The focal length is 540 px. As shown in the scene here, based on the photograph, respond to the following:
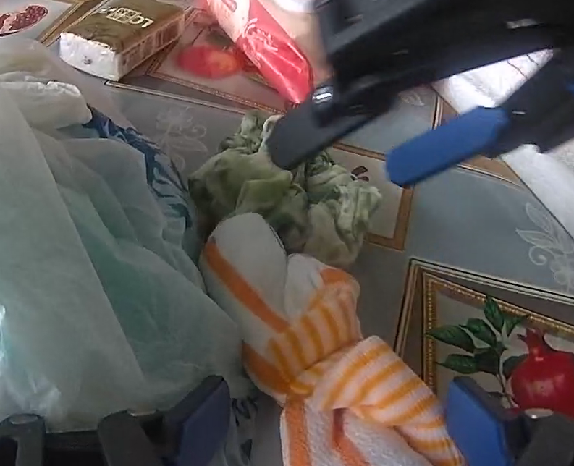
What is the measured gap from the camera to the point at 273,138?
188mm

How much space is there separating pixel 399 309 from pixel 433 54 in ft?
0.428

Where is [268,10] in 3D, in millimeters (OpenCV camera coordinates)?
(-14, -140, 321)

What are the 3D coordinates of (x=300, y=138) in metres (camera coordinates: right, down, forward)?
(0.004, -0.032, 0.181)

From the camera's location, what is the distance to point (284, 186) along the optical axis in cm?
23.4

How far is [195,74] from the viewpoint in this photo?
350mm

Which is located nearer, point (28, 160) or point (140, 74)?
point (28, 160)

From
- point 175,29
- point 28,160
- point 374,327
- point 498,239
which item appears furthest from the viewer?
point 175,29

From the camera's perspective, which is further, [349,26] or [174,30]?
[174,30]

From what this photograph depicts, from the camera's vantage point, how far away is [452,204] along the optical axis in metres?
0.282

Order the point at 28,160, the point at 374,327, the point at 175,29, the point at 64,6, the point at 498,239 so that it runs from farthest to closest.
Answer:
1. the point at 64,6
2. the point at 175,29
3. the point at 498,239
4. the point at 374,327
5. the point at 28,160

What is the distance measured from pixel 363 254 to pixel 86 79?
0.222m

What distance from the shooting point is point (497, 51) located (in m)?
0.135

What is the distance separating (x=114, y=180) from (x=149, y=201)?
0.016m

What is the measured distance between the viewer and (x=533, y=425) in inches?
3.52

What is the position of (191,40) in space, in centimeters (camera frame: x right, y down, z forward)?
(-7.3, -14.2, 38.1)

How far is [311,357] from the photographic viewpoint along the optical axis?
0.182 metres

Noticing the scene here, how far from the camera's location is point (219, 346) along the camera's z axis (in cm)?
17.5

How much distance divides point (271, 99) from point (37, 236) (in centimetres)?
23.2

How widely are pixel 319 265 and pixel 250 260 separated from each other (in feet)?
0.085

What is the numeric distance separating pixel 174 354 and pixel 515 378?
146mm

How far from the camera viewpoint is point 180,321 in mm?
164

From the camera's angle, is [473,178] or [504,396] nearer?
[504,396]
